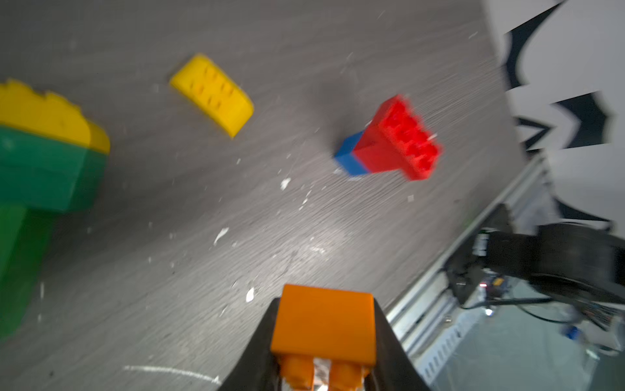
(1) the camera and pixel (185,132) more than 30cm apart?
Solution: no
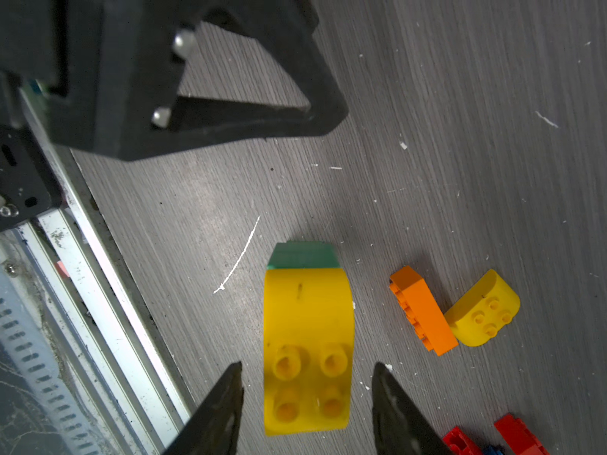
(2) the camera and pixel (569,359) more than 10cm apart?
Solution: yes
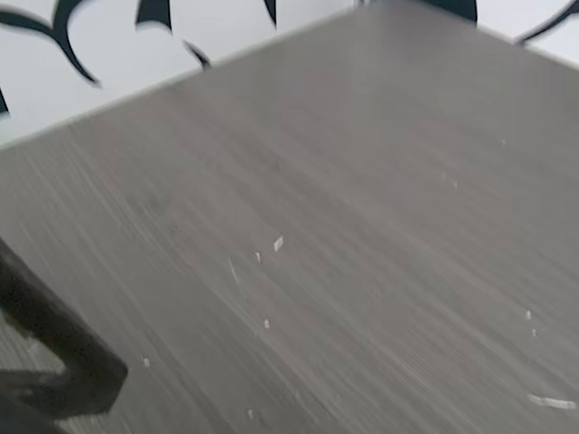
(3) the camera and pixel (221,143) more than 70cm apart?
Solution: no
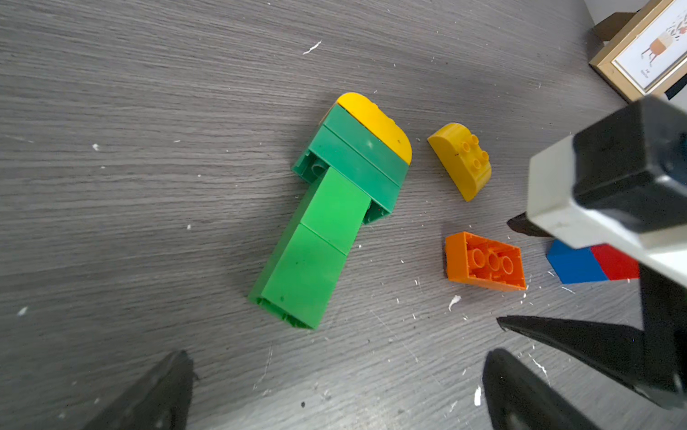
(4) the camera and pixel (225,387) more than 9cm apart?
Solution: yes
